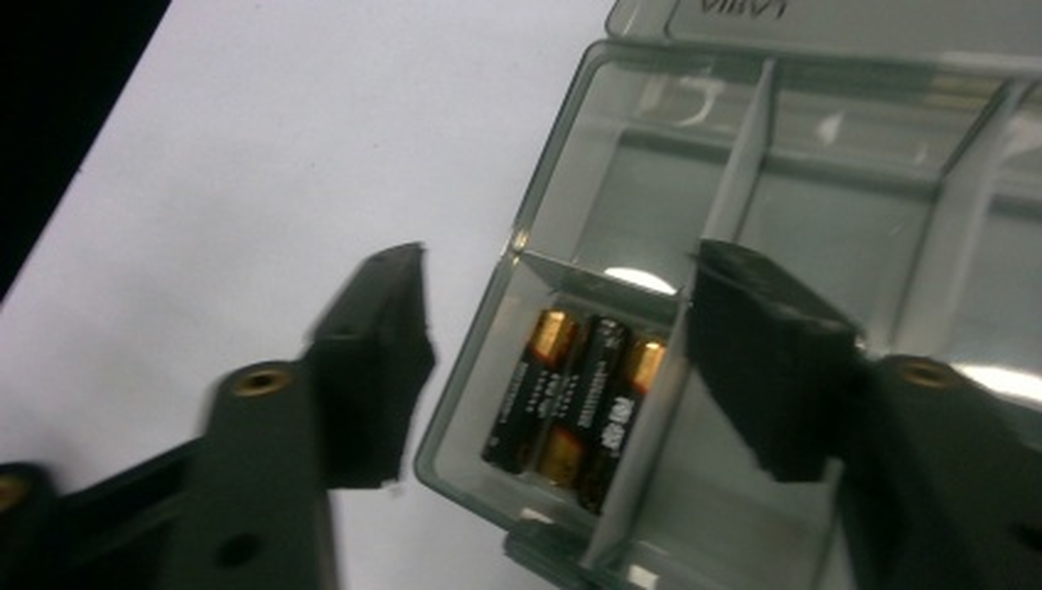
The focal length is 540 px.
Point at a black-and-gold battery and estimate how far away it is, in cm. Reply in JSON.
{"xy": [620, 409], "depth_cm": 14.5}
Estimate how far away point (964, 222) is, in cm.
11.3
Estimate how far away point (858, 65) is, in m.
0.124
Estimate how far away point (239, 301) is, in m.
0.233
